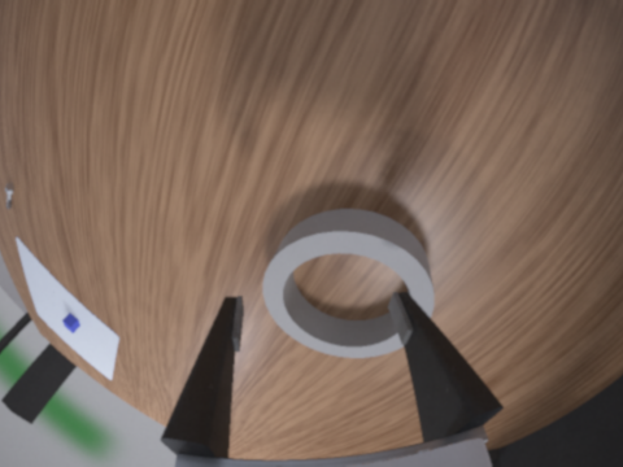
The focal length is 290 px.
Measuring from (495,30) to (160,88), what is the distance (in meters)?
0.180

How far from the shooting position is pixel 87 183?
192mm

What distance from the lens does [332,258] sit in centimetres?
17.8

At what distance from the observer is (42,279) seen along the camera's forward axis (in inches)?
12.96

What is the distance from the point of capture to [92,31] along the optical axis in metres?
0.122

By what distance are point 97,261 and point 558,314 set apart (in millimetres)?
421

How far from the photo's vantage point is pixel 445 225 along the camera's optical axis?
0.150 m

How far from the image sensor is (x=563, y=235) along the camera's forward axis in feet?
0.438

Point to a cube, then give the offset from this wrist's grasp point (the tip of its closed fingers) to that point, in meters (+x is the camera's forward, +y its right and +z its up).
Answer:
(72, 322), offset (0.226, -0.386, -0.119)

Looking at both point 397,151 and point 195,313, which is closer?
point 397,151

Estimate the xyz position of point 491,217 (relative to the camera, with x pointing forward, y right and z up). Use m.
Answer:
(0.141, 0.100, 0.009)

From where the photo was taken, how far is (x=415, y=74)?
115mm

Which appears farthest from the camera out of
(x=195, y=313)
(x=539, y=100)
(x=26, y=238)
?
(x=26, y=238)

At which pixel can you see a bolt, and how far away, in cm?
[9,196], 22.9 cm

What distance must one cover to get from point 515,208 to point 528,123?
46 millimetres

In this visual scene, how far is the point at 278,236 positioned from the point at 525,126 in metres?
0.154

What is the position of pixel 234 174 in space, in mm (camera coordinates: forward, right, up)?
(162, -44, 34)

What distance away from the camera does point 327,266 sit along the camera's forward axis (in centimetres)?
18.2

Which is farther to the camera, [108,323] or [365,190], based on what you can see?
[108,323]
